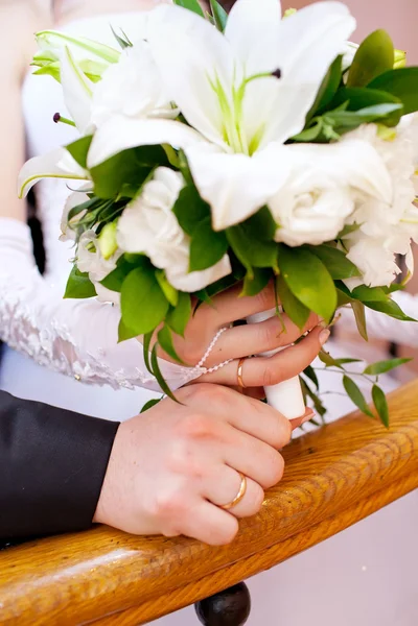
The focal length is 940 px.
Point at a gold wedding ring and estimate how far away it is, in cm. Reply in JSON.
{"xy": [237, 496], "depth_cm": 65.1}
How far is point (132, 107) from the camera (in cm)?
58.7
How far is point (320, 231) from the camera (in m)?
0.569
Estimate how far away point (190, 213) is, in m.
0.576
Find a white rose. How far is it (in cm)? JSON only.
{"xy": [164, 234], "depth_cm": 57.7}
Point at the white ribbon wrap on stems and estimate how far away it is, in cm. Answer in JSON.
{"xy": [284, 389], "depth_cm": 74.4}
